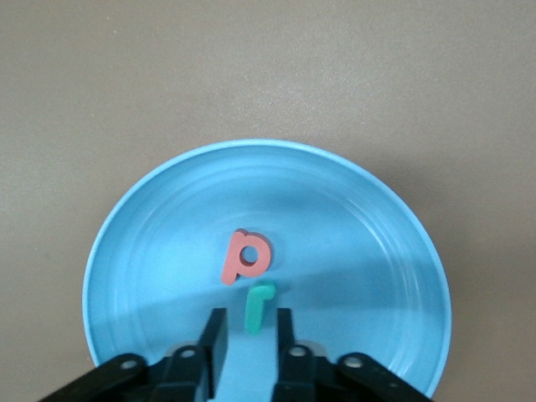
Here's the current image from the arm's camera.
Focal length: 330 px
in-hand camera vertical offset from the gripper axis to the salmon-red letter located at (245, 258): up 3.0 centimetres
planar TCP move to the blue plate located at (352, 235): right 5.5 centimetres, then up 4.4 centimetres
camera-to-salmon-red letter located at (245, 258) distance: 18.4 centimetres
forward gap from the gripper tips along the gripper's axis to the blue plate located at (352, 235): 1.6 centimetres
side offset from the fingertips to the salmon-red letter located at (245, 258): left 0.4 centimetres
